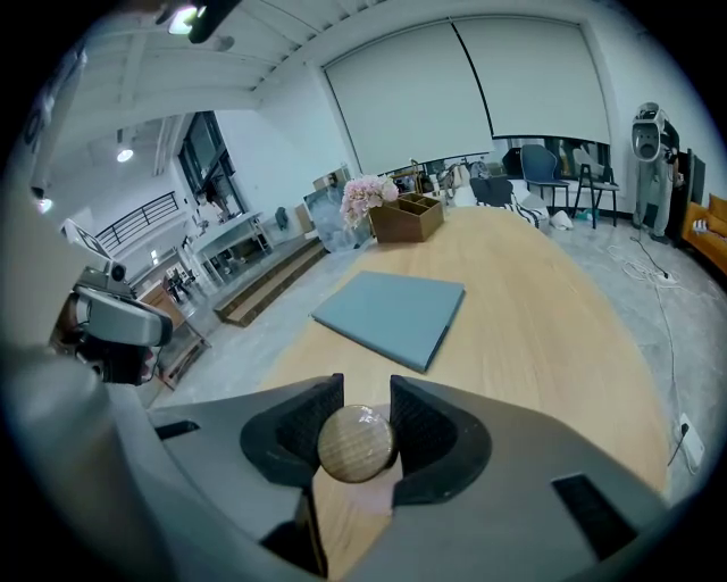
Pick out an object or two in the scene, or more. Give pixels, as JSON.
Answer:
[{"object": "round wooden container", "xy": [358, 446]}]

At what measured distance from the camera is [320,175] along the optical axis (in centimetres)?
216.8

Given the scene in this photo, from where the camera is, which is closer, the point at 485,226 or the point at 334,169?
the point at 485,226

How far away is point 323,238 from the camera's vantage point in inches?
87.45

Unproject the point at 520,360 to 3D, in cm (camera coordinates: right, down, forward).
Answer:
(15.6, 7.1, 13.2)

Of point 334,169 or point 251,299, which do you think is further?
point 334,169

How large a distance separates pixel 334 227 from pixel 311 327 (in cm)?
199.6

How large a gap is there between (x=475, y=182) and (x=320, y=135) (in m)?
2.06

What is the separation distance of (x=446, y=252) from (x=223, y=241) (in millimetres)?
3160

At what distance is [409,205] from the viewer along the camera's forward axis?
1.583ft

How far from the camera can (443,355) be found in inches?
6.82

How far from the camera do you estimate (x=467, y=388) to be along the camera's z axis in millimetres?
135

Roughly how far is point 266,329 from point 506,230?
156.3cm

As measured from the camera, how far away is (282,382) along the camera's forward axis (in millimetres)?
204

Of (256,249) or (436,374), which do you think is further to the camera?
(256,249)

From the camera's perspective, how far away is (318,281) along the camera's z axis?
1.69 meters

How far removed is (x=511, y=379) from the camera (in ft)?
0.41

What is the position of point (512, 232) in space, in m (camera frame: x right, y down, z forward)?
(0.364, -0.148, 0.339)
